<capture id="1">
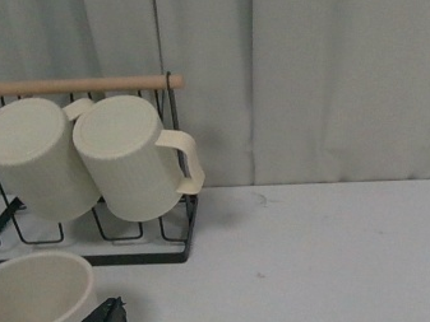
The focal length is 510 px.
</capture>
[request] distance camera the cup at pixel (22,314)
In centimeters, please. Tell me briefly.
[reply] I'd estimate 41.5 centimetres.
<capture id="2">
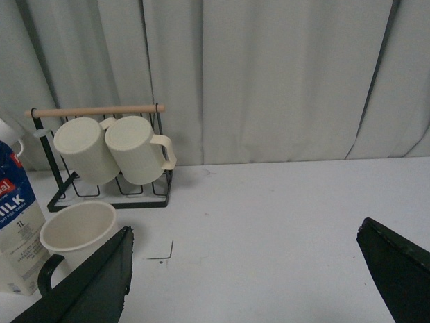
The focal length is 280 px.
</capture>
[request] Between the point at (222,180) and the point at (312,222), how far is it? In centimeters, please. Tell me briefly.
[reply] Approximately 20.4 centimetres.
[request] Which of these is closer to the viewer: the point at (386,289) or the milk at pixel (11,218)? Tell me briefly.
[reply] The point at (386,289), I think.
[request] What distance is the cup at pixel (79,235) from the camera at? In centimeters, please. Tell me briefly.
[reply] Close to 40.0 centimetres.
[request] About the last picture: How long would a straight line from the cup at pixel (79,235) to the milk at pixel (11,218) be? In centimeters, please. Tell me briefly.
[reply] Best guess: 10.2 centimetres.
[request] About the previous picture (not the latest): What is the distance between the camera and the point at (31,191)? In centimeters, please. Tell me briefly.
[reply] The camera is 46.8 centimetres from the point at (31,191).
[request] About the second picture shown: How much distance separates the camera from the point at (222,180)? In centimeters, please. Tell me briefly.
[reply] About 59.4 centimetres from the camera.
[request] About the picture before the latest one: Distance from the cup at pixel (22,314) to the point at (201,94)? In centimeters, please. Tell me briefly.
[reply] Best guess: 28.7 centimetres.
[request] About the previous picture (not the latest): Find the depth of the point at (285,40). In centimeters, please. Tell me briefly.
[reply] Around 52.2 centimetres.
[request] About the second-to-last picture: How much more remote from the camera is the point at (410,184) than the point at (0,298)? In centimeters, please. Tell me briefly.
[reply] By about 22.0 centimetres.
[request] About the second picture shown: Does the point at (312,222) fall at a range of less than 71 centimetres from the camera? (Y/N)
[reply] Y
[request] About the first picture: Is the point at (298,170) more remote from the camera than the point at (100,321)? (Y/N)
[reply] Y
